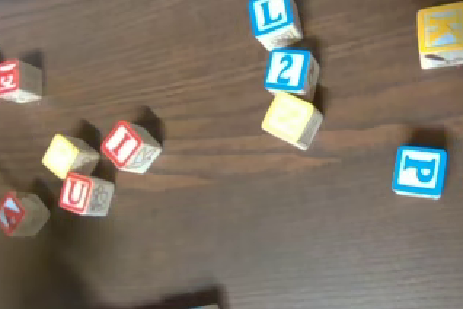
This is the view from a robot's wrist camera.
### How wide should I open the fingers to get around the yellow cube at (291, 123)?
3.8 centimetres

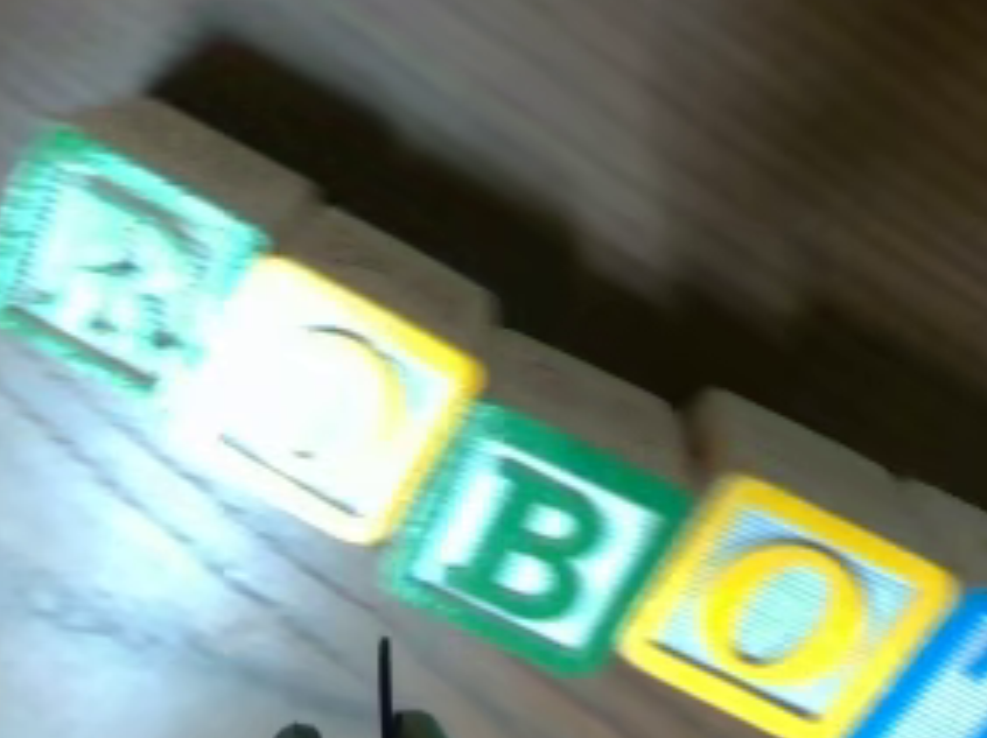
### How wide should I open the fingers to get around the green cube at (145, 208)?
3.0 centimetres

